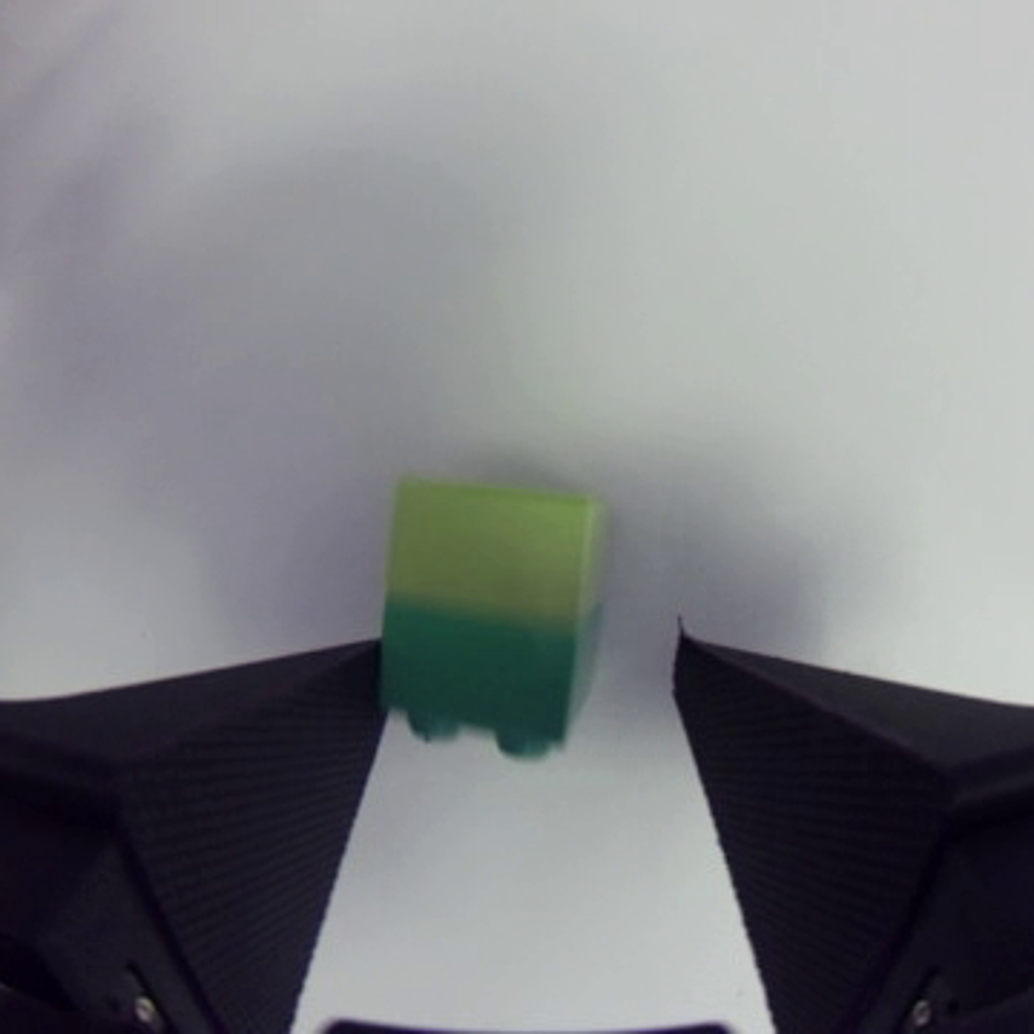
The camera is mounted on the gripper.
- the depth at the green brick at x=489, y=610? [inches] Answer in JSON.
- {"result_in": 4.1}
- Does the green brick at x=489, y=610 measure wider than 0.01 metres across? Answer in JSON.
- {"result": true}
